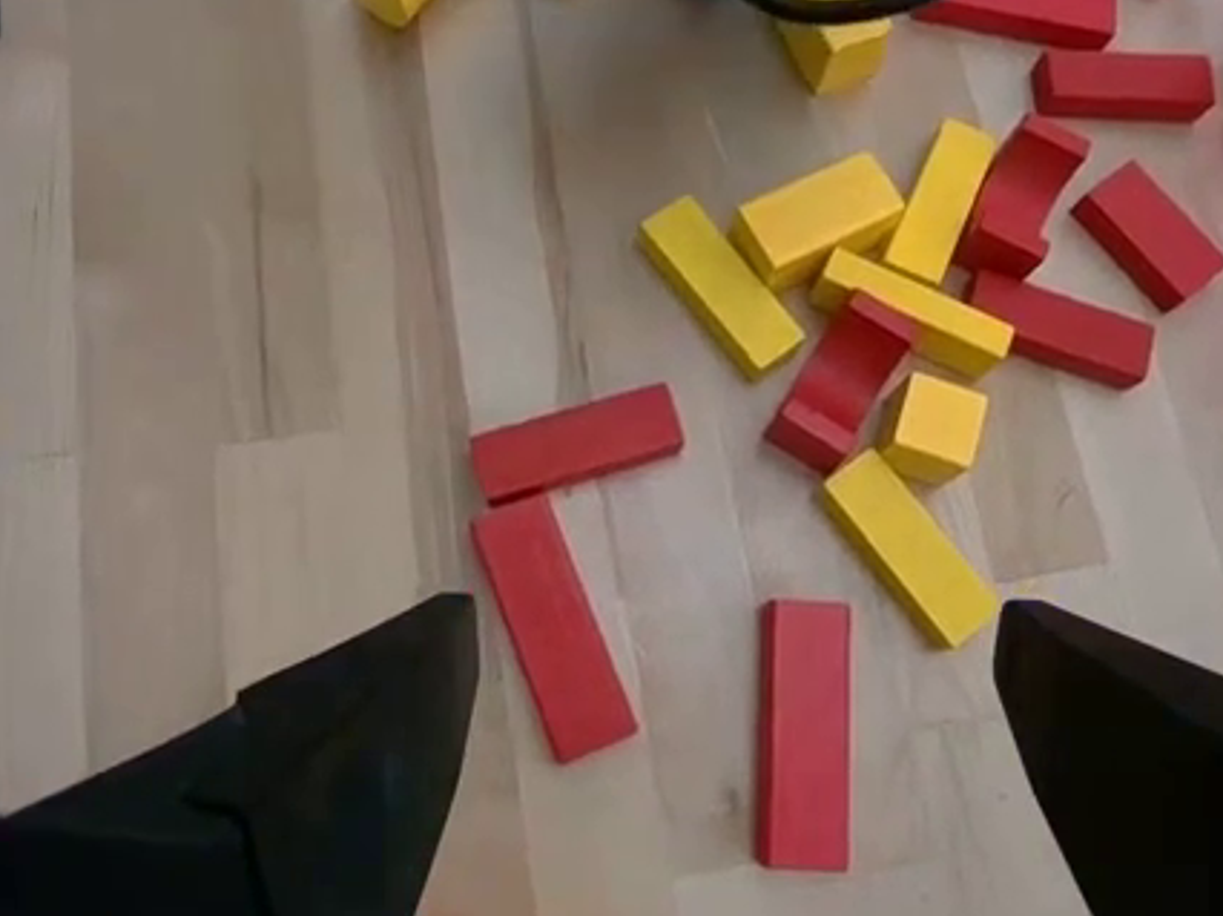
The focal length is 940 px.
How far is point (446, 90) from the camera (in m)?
0.386
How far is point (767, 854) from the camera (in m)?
0.311
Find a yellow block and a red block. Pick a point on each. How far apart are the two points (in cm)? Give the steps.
Yellow block: pixel (891, 529), depth ≈ 34.0 cm
Red block: pixel (564, 659), depth ≈ 32.0 cm
Difference across the image ≈ 12.5 cm
Depth difference = 34.0 - 32.0 = 2.0 cm
Distance = √(difference across the image² + depth difference²) = √(12.5² + 2.0²) = 12.7 cm
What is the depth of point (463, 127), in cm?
38.2
